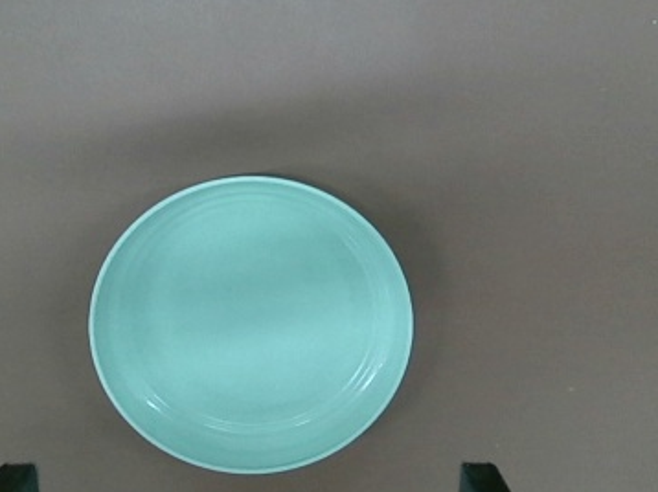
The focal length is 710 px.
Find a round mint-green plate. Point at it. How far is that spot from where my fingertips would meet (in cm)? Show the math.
Where the fingertips would meet: pixel (251, 478), depth ≈ 16.4 cm
Round mint-green plate: pixel (250, 311), depth ≈ 45.4 cm
Ahead = object depth - fingertip depth = 45.4 - 16.4 = 29.0 cm
Right of the fingertips ≈ -1.8 cm
Down from the fingertips ≈ 0.2 cm
Straight-line distance = √(ahead² + right² + down²) = √(29.0² + (-1.8)² + 0.2²) = 29.1 cm
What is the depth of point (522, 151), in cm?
44.0
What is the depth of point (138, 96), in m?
0.421
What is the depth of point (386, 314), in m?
0.447
